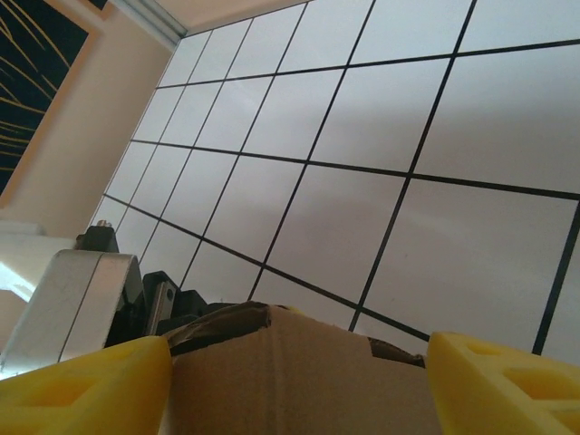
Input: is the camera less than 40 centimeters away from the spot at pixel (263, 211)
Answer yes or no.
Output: yes
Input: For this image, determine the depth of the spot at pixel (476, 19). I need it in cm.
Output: 26.6
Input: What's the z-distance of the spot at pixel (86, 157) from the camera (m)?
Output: 0.614
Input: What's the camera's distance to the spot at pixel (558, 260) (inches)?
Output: 7.3
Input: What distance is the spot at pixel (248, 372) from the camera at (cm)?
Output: 9.0
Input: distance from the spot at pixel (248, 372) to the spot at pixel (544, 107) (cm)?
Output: 23.3
